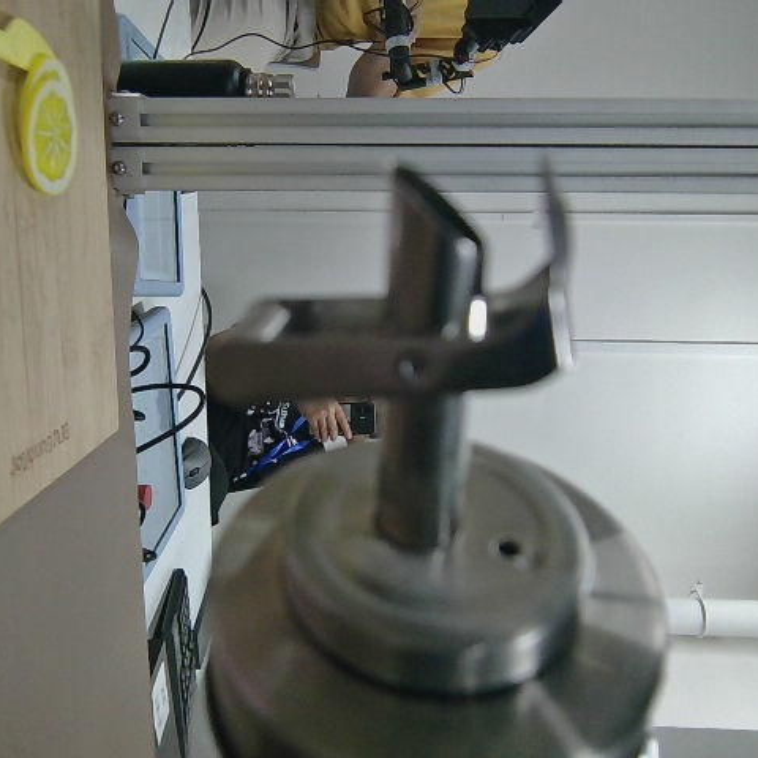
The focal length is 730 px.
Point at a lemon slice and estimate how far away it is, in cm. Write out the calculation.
Position in the image: (48, 125)
Edge pixels: (48, 57), (48, 193)
Apparent span = 193 - 57 = 136 px
True span ~ 6.7 cm
Distance from the camera = focal length * true span / apparent span = 730 * 6.7 / 136 = 36.0 cm
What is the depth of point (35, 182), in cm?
36.7
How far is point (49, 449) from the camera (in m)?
0.405
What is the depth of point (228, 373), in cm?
16.9
